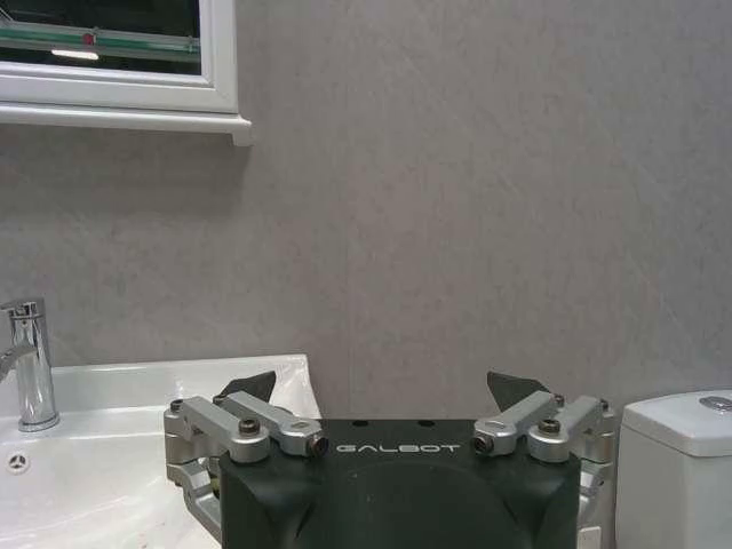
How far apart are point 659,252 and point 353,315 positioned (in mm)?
692

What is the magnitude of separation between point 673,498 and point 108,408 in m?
1.031

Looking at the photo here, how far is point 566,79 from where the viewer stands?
34.86 inches

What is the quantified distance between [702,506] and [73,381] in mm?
1123

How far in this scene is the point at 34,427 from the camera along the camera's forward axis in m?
0.647

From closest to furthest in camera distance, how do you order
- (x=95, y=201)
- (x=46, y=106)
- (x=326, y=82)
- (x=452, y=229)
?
(x=46, y=106), (x=95, y=201), (x=326, y=82), (x=452, y=229)

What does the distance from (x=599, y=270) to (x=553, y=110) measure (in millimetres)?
347

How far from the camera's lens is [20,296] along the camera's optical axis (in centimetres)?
70.1

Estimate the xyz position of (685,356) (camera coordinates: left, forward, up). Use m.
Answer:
(-0.739, 1.004, -0.179)

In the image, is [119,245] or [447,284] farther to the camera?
[447,284]

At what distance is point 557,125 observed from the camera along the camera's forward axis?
89.0cm

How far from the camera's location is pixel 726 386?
1033mm

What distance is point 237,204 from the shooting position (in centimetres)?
76.6

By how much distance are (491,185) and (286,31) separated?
0.467m

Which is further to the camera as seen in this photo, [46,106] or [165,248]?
[165,248]

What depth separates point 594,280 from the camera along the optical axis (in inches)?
36.90

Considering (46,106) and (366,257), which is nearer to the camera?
(46,106)

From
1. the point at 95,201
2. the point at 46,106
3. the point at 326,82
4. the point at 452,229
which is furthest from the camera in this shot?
the point at 452,229

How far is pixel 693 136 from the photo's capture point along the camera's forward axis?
0.962m

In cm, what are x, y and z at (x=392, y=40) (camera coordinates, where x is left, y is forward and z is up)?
(-5.7, 80.3, 43.1)

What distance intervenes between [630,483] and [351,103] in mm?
960

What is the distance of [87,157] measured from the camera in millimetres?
707

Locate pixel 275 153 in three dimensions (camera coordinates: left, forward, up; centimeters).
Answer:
(15.0, 77.4, 21.6)
